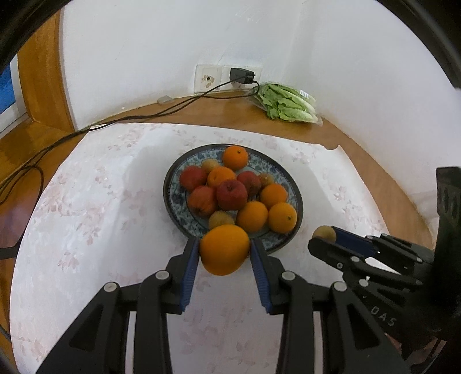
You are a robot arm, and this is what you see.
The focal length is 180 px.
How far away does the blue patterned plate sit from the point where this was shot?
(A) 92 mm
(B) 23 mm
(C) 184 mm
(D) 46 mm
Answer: C
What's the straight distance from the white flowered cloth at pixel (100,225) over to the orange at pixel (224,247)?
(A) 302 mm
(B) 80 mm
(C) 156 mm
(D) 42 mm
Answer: C
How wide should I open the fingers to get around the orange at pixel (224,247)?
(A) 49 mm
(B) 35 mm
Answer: B
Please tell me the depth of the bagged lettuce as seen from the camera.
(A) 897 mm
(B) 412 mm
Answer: B
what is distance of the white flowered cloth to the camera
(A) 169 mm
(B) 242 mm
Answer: A
